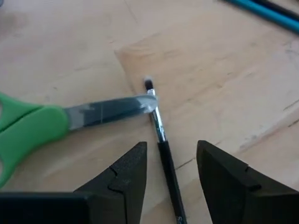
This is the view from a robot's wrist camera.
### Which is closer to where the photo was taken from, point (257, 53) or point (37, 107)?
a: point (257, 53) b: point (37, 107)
b

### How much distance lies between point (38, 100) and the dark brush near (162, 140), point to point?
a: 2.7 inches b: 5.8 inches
a

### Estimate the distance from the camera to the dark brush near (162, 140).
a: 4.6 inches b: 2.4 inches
a

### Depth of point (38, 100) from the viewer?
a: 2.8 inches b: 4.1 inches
b

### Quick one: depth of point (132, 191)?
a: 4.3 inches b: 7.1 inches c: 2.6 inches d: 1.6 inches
c

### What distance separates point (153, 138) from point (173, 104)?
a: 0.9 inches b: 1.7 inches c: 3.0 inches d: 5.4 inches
a

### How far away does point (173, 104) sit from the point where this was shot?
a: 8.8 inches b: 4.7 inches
b

